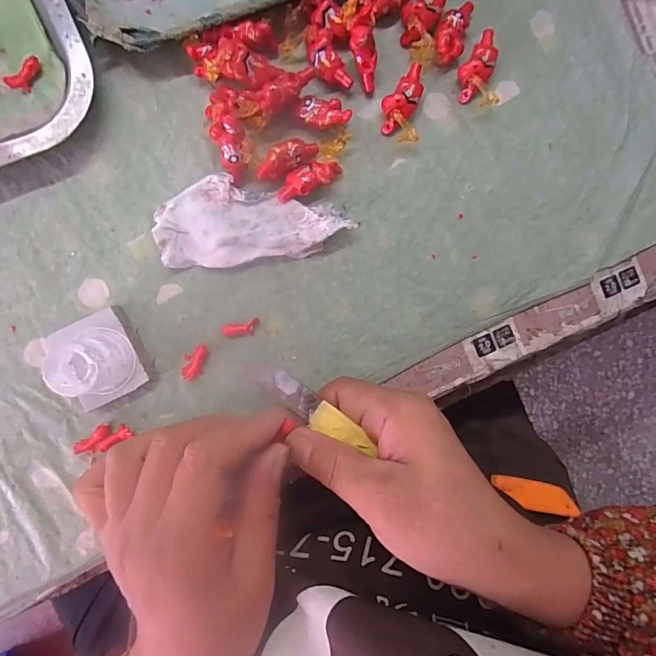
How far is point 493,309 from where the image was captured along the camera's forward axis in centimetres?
27.7

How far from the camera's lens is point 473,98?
26.6 cm

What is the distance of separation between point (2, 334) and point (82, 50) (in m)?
0.167

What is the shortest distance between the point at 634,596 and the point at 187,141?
0.334m

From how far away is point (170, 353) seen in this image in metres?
0.261

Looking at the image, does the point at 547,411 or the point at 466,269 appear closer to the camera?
the point at 466,269

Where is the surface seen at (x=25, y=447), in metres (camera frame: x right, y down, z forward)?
(-0.181, 0.071, 0.253)

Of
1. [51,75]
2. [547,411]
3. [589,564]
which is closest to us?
[589,564]

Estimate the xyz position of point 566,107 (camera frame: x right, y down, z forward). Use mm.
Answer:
(155, -143, 275)

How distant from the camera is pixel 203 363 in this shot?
262mm

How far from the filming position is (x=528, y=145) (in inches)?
10.80

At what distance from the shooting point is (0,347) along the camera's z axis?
0.813ft

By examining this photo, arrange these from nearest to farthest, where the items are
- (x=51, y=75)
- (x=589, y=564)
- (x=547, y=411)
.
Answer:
(x=589, y=564)
(x=51, y=75)
(x=547, y=411)

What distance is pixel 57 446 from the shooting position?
25.5cm

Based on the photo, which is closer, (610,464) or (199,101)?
(199,101)

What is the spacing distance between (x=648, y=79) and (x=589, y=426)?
1.020m

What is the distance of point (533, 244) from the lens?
278 mm

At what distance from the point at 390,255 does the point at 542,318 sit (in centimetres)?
11.1

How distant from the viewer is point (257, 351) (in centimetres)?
26.6

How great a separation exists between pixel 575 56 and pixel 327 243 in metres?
0.203

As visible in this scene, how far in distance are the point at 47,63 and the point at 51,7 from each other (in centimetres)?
2.8

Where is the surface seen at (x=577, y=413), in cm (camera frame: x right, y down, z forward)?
(63.7, 21.8, 107.9)
